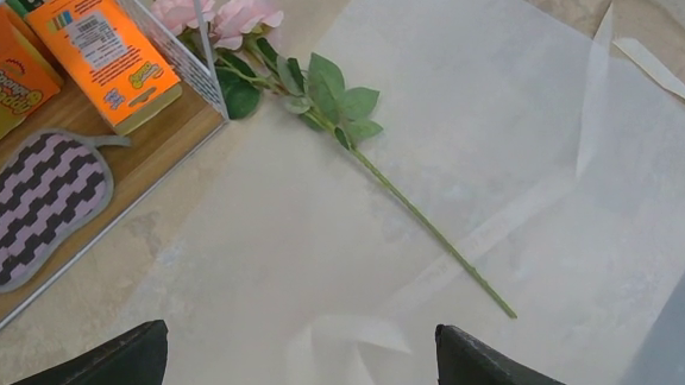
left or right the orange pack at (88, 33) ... left
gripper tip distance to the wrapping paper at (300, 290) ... 28.9 cm
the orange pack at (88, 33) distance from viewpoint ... 39.7 cm
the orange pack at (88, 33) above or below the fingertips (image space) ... above
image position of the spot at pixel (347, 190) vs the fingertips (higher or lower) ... higher
